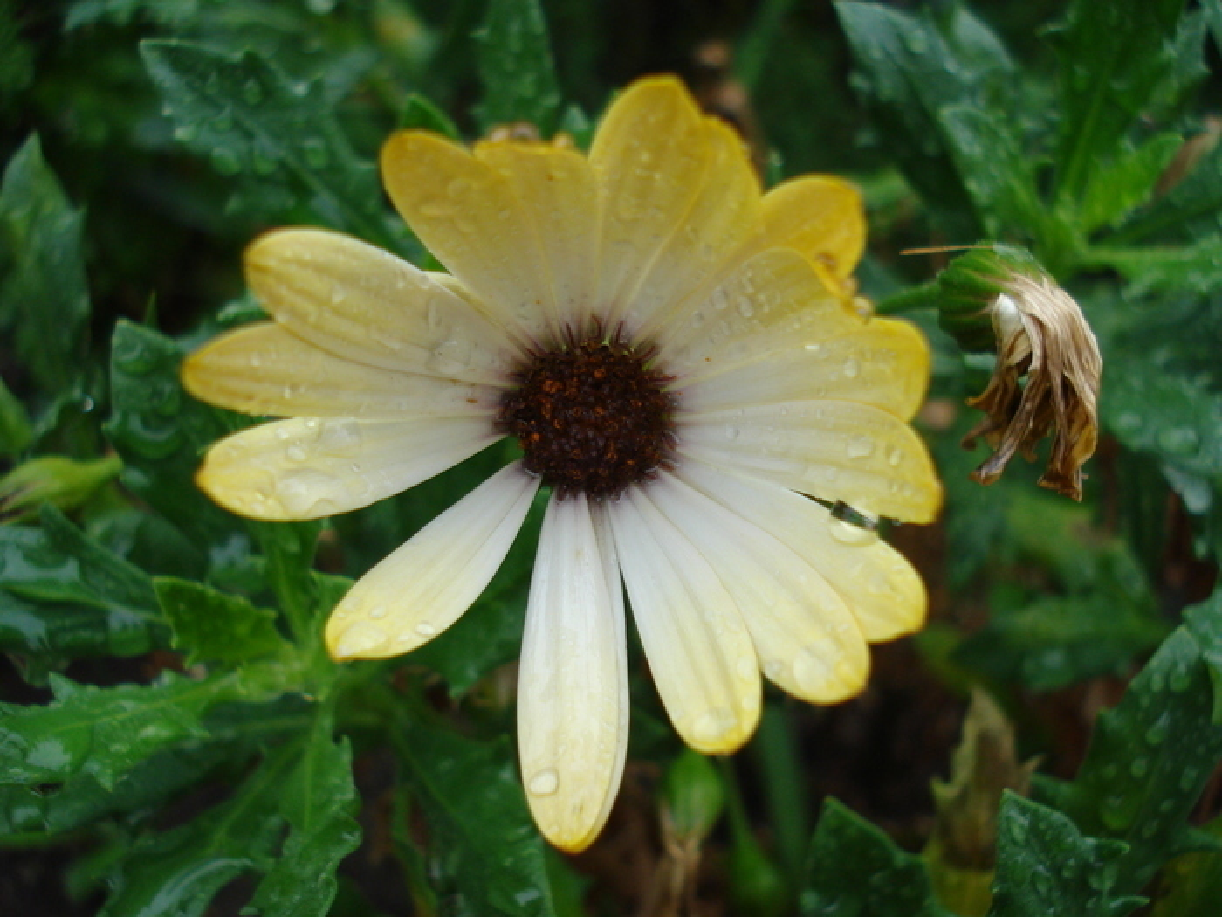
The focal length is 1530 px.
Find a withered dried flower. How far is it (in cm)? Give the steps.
Pixel: (1030, 357)
Edges: (987, 248), (1074, 498)
Apparent size = √((1074 - 987)² + (498 - 248)²) = 265 px
Real size ≈ 2.1 cm
Distance = focal length × real size / apparent size = 1530 × 2.1 / 265 = 12.1 cm
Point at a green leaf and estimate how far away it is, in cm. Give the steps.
Pixel: (269, 138)
Edges: (147, 41), (402, 240)
Apparent size = √((402 - 147)² + (240 - 41)²) = 323 px
Real size ≈ 3.1 cm
Distance = focal length × real size / apparent size = 1530 × 3.1 / 323 = 14.7 cm
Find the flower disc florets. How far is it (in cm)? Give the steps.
Pixel: (590, 416)
Edges: (505, 395), (672, 437)
Apparent size = √((672 - 505)² + (437 - 395)²) = 172 px
Real size ≈ 1.5 cm
Distance = focal length × real size / apparent size = 1530 × 1.5 / 172 = 13.3 cm
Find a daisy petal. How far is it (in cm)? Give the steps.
Pixel: (571, 676)
Edges: (571, 851), (578, 495)
Apparent size = √((578 - 571)² + (851 - 495)²) = 356 px
Real size ≈ 2.8 cm
Distance = focal length × real size / apparent size = 1530 × 2.8 / 356 = 12.0 cm
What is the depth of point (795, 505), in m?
0.123
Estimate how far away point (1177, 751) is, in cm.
13.6
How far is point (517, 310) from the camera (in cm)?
12.6
